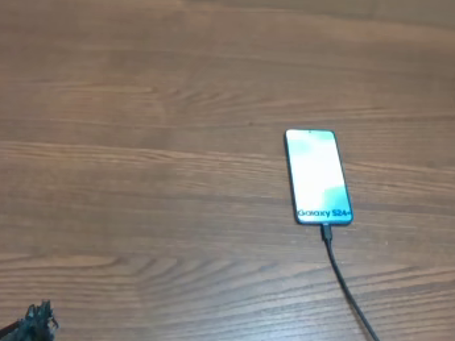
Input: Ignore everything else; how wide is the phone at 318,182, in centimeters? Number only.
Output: 7.7
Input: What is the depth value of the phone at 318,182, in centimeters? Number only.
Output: 58.0
